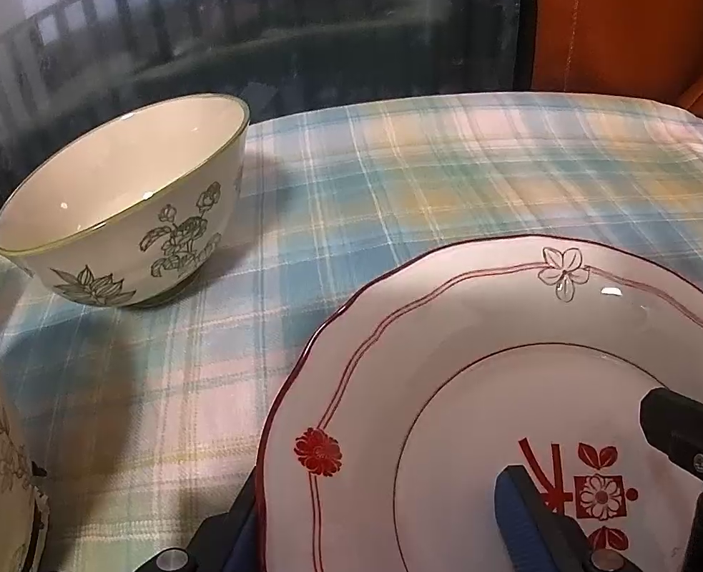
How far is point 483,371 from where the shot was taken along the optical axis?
0.446 feet

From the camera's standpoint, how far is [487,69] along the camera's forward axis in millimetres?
478

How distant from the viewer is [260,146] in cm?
28.6

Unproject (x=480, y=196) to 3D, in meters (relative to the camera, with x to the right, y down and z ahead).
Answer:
(0.069, -0.050, 0.230)

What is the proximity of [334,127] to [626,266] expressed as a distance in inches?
8.48

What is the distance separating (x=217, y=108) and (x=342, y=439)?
0.159m

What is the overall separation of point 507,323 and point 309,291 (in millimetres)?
84

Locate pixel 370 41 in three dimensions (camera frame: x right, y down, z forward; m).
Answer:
(0.015, -0.282, 0.448)

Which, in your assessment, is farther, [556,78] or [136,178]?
[556,78]

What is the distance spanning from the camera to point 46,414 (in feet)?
0.506

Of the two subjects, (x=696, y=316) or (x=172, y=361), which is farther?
(x=172, y=361)

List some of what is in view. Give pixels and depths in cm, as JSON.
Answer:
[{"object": "white plate", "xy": [440, 375], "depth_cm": 13.2}]

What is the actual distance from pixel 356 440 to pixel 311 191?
165 millimetres

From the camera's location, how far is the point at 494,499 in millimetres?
109

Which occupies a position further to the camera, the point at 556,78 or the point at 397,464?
the point at 556,78

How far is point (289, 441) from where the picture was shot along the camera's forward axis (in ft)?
0.335

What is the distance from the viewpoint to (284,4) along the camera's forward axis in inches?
15.86

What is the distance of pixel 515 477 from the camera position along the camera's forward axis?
98mm
